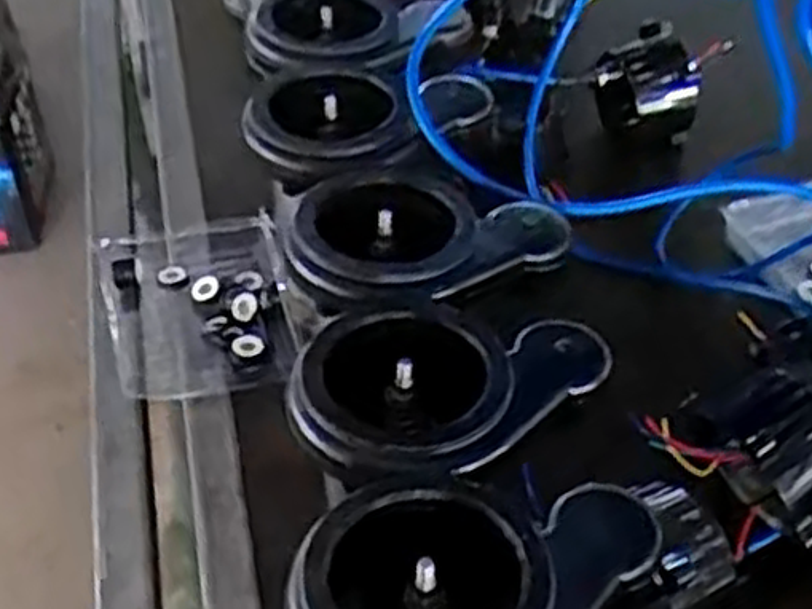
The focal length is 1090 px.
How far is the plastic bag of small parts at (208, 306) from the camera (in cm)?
87.7
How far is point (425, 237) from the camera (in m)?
0.650
